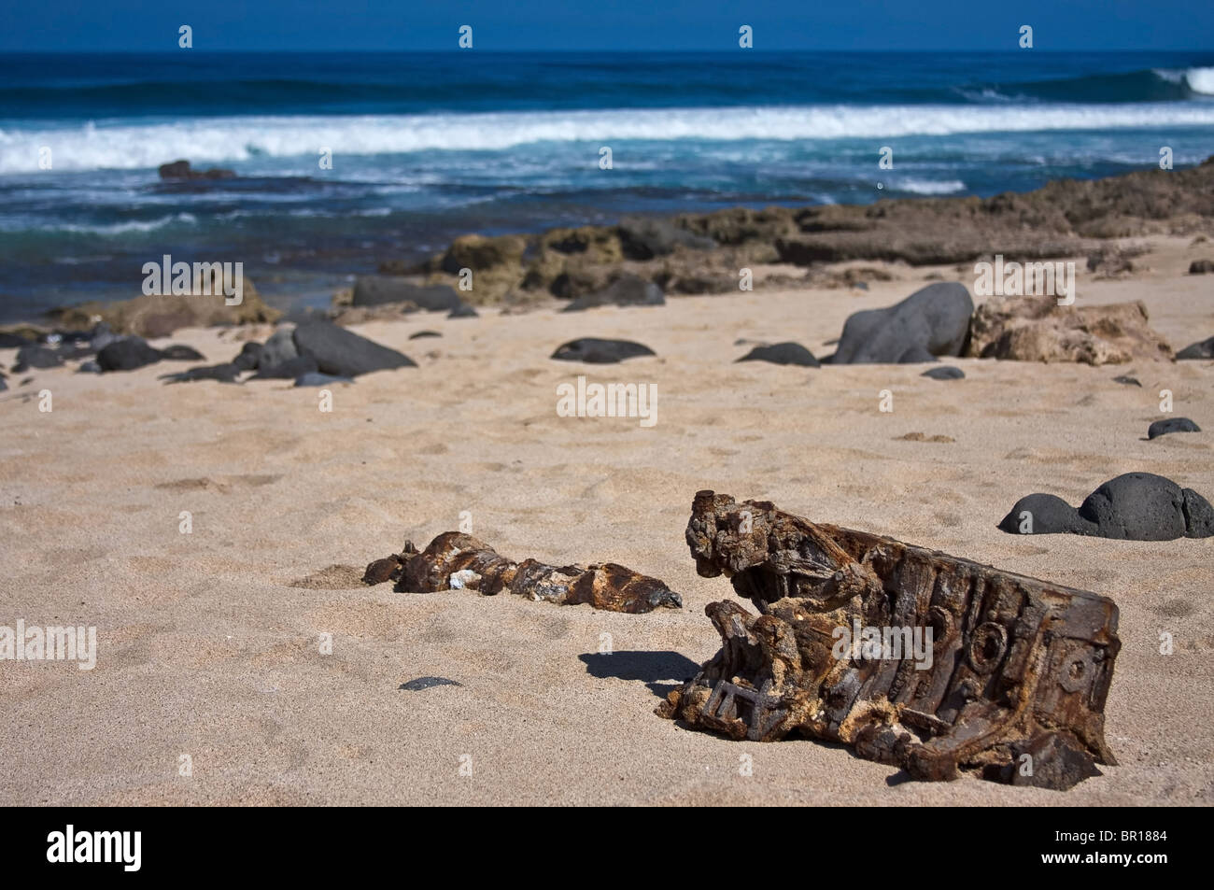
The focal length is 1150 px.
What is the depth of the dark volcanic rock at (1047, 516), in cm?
417.6
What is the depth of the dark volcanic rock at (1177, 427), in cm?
552.0
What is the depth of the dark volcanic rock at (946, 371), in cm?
707.2
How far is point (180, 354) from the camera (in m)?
8.875
